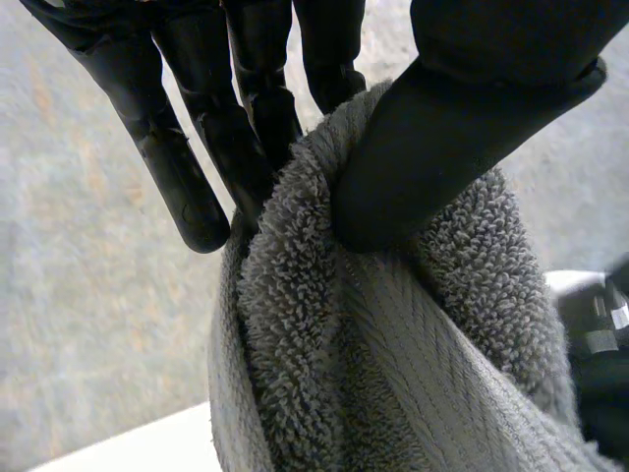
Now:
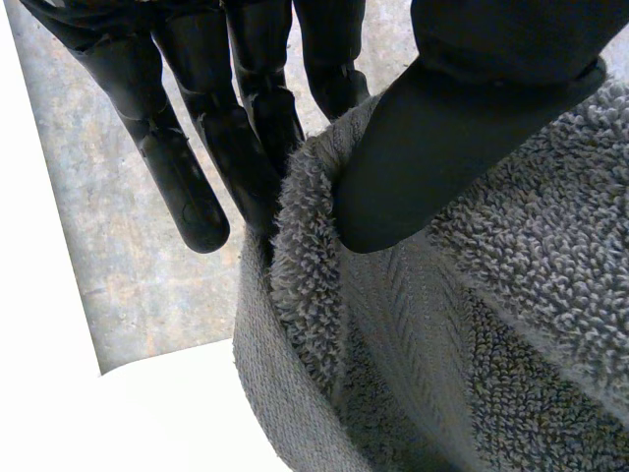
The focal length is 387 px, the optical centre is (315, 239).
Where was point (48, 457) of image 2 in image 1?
out of view
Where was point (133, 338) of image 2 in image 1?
[35, 442]
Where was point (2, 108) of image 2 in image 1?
out of view
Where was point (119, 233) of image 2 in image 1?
[16, 332]
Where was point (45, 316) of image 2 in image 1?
out of view
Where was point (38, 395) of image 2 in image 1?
out of view
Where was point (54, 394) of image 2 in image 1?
out of view
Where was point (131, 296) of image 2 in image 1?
[32, 397]
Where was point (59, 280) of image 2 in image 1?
out of view
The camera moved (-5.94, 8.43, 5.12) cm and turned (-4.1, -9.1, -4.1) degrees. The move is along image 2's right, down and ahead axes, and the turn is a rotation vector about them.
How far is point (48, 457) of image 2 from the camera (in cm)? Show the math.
Match in image 1: out of view, so can't triangulate
Depth by eye ≈ 43.4 cm
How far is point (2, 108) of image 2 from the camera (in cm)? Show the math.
Match in image 1: out of view, so can't triangulate
Depth by eye ≈ 58.1 cm
